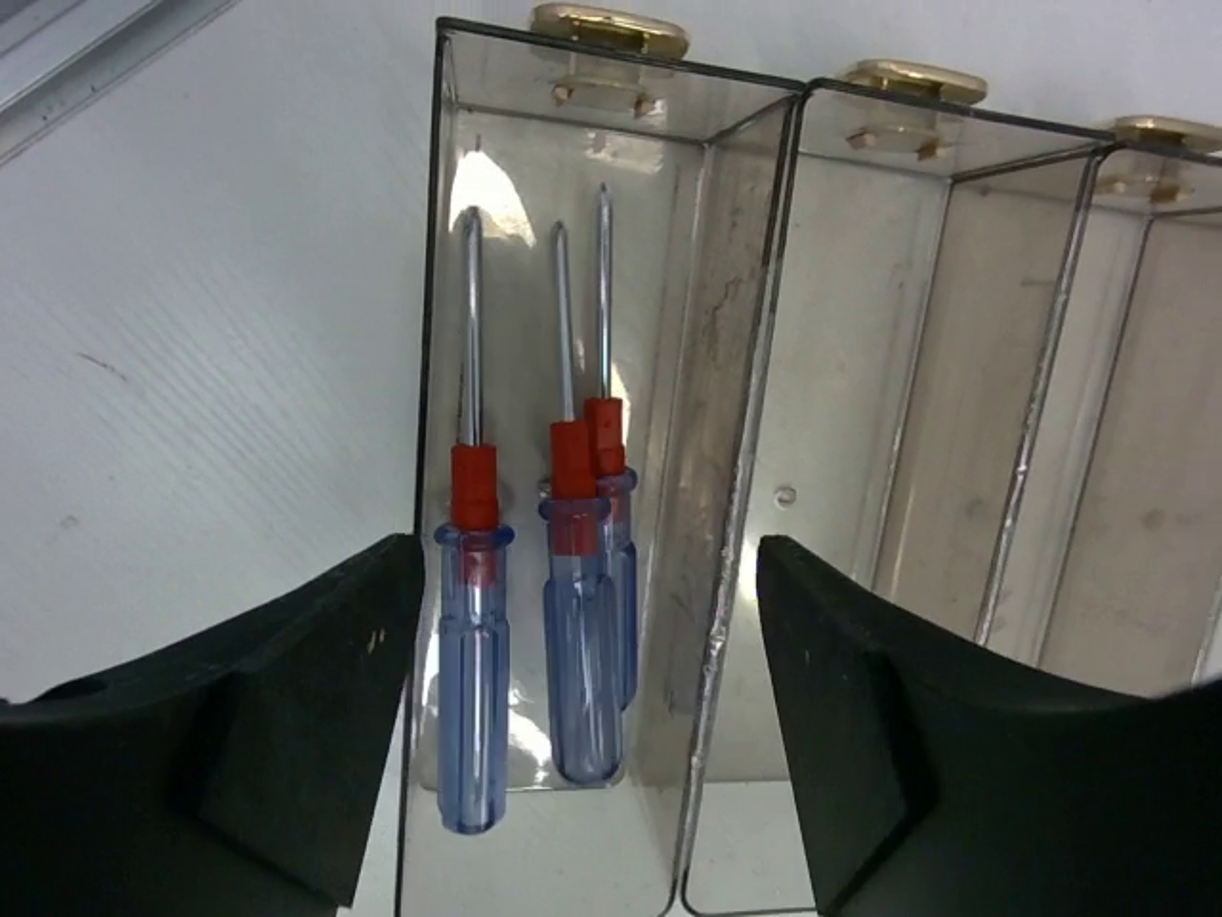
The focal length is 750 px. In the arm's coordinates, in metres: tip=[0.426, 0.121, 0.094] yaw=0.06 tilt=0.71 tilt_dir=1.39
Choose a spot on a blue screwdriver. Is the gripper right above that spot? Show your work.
Blue screwdriver: pixel (604, 411)
Where the gripper would land: (541, 469)
Gap right in the picture ≈ 0.017 m
Gap up in the picture ≈ 0.019 m
Picture right, in the arm's axes = (cos(yaw), sin(yaw)) = (cos(0.06), sin(0.06)) = (0.998, 0.060)
Picture up, in the arm's axes = (-sin(yaw), cos(yaw)) = (-0.060, 0.998)
Move = gap right × picture right + gap up × picture up = 0.017 × (0.998, 0.060) + 0.019 × (-0.060, 0.998) = (0.016, 0.020) m
Target = tip + move = (0.426, 0.121) + (0.016, 0.020) = (0.442, 0.141) m
Length of the move = √(0.016² + 0.020²) = 0.026 m
Lined up (within 0.02 m)? 0.026 ≥ 0.02, so no
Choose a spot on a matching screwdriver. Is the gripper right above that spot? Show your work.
Matching screwdriver: pixel (472, 705)
Where the gripper would land: (541, 469)
Gap right in the picture ≈ -0.024 m
Gap up in the picture ≈ -0.069 m
Picture right, in the arm's axes = (cos(yaw), sin(yaw)) = (cos(0.06), sin(0.06)) = (0.998, 0.060)
Picture up, in the arm's axes = (-sin(yaw), cos(yaw)) = (-0.060, 0.998)
Move = gap right × picture right + gap up × picture up = -0.024 × (0.998, 0.060) + (-0.069) × (-0.060, 0.998) = (-0.020, -0.070) m
Target = tip + move = (0.426, 0.121) + (-0.020, -0.070) = (0.406, 0.051) m
Length of the move = √((-0.020)² + (-0.070)²) = 0.073 m
Lined up (within 0.02 m)? 0.073 ≥ 0.02, so no
